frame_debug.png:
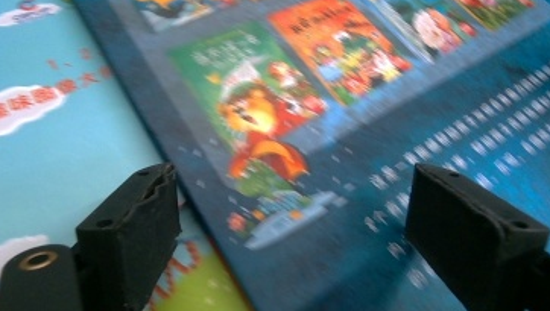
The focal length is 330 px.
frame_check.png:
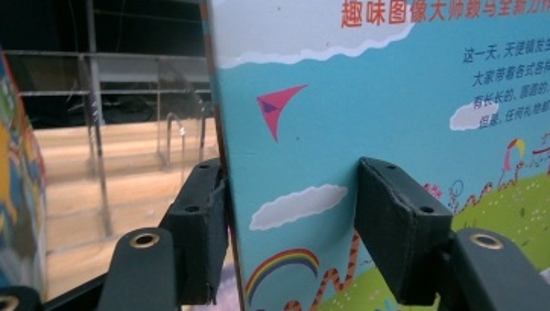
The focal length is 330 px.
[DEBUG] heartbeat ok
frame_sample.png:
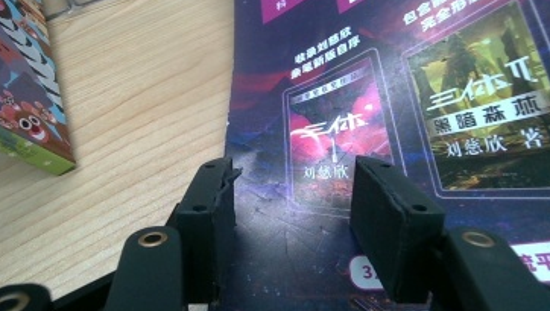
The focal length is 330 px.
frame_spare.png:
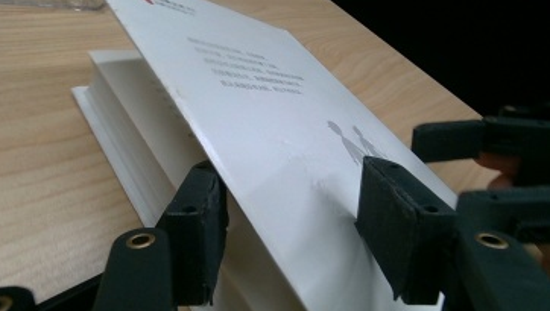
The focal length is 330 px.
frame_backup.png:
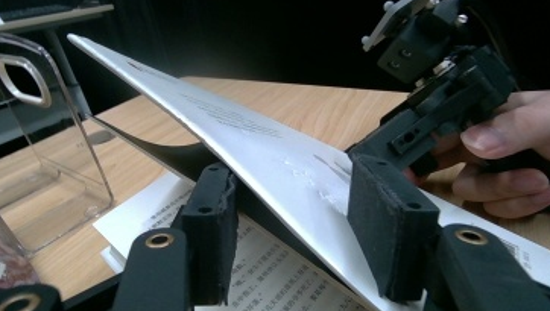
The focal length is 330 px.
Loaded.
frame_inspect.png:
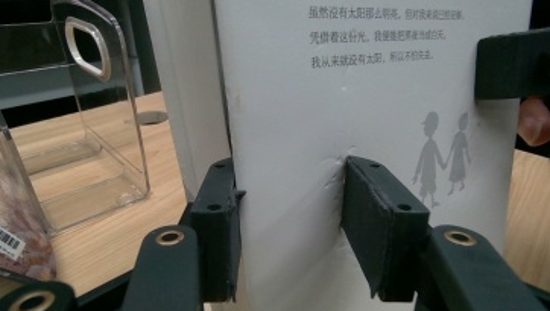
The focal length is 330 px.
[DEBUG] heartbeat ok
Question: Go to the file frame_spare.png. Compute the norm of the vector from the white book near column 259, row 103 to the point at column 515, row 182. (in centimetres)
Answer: Roughly 16.8 cm.

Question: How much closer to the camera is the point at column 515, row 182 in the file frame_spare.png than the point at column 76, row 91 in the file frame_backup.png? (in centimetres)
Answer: 152.8 cm.

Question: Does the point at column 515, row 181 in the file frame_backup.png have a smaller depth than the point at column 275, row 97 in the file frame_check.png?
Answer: No.

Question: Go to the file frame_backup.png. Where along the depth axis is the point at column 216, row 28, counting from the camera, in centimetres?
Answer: Roughly 143.4 cm.

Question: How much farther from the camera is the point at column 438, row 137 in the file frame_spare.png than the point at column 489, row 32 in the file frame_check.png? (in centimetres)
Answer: 9.5 cm.

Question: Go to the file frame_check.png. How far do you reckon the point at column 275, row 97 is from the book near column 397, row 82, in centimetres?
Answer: Roughly 3.7 cm.

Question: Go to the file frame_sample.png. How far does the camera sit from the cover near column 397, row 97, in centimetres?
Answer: Roughly 12.1 cm.

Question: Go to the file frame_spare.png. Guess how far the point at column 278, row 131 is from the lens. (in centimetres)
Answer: Roughly 11.6 cm.

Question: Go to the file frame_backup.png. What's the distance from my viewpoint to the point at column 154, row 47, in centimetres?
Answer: Roughly 247.3 cm.

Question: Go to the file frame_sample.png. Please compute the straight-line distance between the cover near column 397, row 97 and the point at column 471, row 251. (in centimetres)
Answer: Roughly 7.2 cm.

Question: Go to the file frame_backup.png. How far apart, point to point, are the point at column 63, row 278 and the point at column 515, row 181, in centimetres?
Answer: Roughly 30.9 cm.

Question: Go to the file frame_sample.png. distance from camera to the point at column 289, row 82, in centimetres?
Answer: Roughly 14.2 cm.

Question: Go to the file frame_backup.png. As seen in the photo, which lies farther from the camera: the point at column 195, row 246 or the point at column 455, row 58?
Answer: The point at column 455, row 58.

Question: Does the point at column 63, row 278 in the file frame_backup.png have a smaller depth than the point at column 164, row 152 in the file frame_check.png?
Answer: Yes.

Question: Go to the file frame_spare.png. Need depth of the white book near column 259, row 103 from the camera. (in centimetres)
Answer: Roughly 12.2 cm.

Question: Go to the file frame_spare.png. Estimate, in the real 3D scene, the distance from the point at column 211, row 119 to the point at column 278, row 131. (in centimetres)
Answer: Roughly 3.0 cm.

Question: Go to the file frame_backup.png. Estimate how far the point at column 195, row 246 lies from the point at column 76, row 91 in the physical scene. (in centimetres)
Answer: Roughly 199.0 cm.

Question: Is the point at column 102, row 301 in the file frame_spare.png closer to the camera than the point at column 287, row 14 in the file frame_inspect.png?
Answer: Yes.

